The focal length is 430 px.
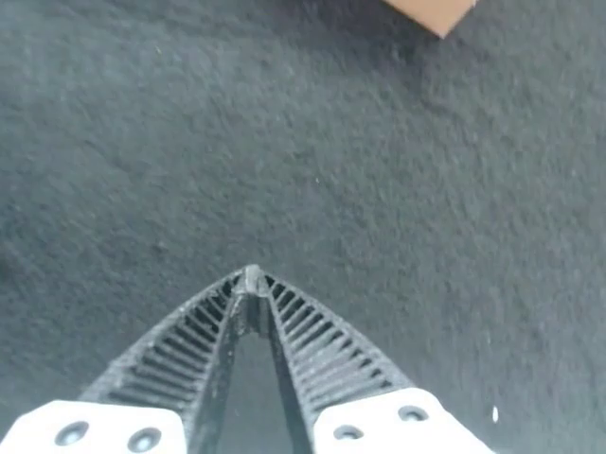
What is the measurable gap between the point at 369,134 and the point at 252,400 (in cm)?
9.9

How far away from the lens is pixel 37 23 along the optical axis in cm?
14.2

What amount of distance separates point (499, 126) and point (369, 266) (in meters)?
0.078

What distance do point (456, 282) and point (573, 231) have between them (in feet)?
0.177

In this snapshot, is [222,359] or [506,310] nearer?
[222,359]

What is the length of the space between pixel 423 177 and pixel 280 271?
0.064 m

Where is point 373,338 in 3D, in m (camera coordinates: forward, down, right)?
(0.145, 0.040, 0.027)

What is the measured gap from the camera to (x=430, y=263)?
15.3 cm

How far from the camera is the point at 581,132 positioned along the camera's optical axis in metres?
0.175

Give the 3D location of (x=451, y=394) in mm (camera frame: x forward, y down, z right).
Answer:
(146, 59, 54)

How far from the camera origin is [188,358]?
0.086m

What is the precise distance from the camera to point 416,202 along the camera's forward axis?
156 mm

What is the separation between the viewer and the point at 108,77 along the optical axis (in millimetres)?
143

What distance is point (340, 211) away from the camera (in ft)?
0.492

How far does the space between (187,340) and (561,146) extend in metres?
0.162

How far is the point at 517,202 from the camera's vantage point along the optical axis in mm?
164

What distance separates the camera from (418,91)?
164 mm

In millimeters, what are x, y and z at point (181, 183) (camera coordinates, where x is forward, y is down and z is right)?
(141, -12, -37)

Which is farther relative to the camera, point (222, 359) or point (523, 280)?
point (523, 280)

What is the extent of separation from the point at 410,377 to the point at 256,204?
3.07 inches

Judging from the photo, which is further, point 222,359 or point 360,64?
point 360,64
